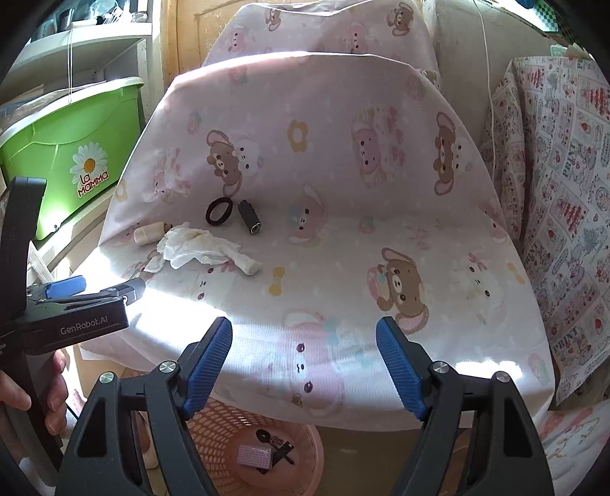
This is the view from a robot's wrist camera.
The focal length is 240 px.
the dark spool at pixel (x=250, y=218) observed depth (inches)	10.3
the dark spool at pixel (x=250, y=218) to the white paper roll at pixel (x=248, y=263) straight line (inches)	2.9
the pink basket at pixel (x=214, y=424) z distance from camera (inches)	13.5
d(pixel (x=471, y=354), the pink basket at pixel (x=214, y=424)) (inches)	17.4
sensor-to-white paper roll at pixel (x=248, y=263) distance (inches)	8.2
